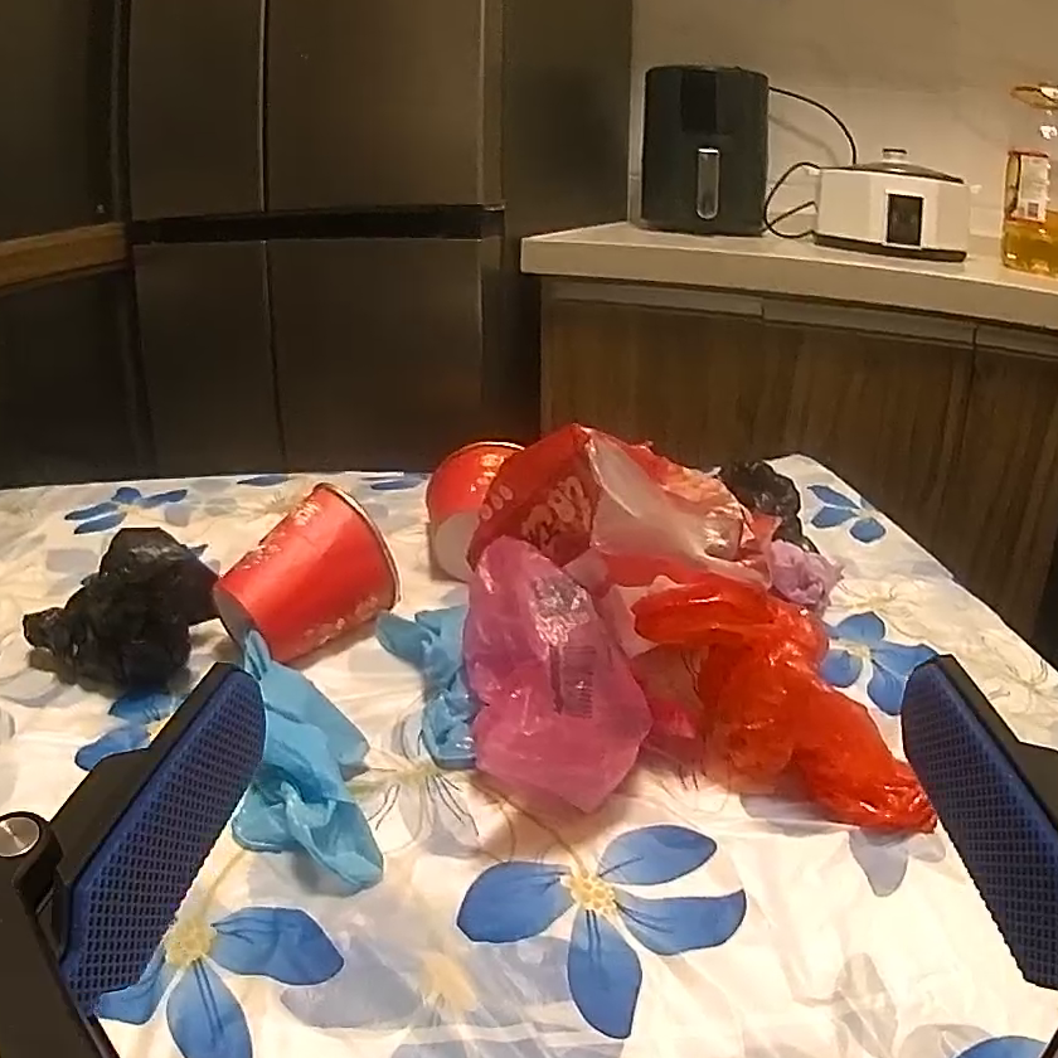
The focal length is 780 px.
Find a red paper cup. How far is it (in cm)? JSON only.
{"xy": [320, 574], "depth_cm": 37.4}
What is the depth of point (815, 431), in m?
1.05
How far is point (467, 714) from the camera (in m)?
0.32
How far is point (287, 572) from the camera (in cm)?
36.5
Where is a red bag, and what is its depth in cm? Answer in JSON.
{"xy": [768, 704], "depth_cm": 29.9}
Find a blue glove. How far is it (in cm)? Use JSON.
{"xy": [432, 636], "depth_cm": 36.7}
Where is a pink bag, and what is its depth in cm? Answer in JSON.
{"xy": [566, 716], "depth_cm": 26.2}
